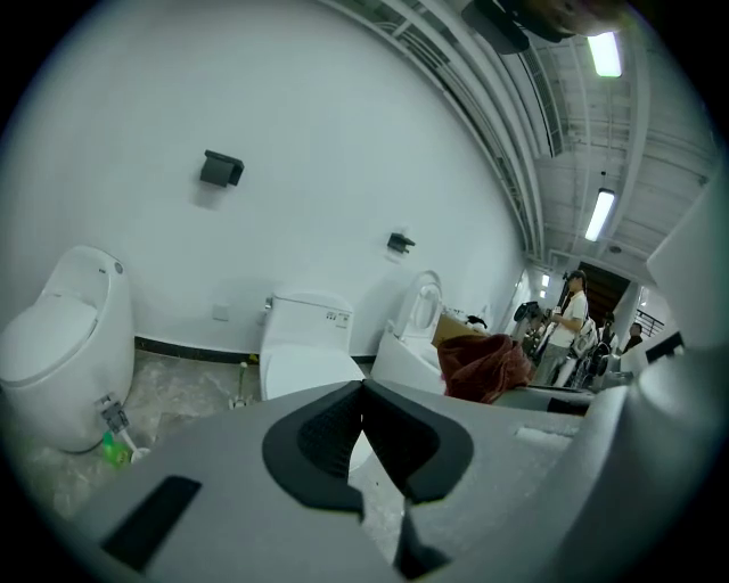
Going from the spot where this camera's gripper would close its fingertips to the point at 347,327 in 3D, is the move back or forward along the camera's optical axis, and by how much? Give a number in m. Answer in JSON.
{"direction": "forward", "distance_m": 0.692}

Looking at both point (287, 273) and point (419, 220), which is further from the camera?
point (419, 220)

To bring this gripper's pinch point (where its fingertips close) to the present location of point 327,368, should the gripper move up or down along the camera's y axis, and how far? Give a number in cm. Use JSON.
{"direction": "down", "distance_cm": 22.8}

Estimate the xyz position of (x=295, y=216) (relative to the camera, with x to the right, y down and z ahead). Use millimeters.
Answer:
(-352, -394, 827)

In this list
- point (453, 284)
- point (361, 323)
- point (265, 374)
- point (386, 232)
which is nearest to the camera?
point (265, 374)

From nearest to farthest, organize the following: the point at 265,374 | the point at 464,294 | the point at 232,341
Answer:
the point at 265,374 < the point at 232,341 < the point at 464,294

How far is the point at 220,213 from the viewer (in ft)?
2.093

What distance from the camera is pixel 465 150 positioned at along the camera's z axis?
1249mm

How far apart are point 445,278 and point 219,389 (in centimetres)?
201.6

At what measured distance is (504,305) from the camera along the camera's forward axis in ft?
10.881

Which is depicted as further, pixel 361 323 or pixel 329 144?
pixel 361 323

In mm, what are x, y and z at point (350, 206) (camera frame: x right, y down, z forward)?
(-74, -505, 954)

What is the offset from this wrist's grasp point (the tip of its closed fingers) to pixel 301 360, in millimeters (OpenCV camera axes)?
(-229, 194, 464)

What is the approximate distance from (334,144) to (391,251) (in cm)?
77.6

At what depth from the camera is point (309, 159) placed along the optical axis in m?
0.750

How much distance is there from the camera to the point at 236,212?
676 mm

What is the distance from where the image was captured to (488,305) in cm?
261.8

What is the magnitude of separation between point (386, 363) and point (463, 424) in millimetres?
1254

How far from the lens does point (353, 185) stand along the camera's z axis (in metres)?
0.916

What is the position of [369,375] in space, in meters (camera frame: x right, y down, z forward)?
(0.057, 0.691, 1.336)

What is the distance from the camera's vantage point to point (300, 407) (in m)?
0.071

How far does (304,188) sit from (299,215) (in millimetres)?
149

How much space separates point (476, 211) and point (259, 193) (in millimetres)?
2036

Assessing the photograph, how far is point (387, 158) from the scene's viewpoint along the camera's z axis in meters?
0.951

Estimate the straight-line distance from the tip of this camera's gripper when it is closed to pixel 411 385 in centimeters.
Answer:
107.6

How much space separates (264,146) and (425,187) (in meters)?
1.113

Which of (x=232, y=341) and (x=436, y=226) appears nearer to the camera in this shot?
(x=232, y=341)
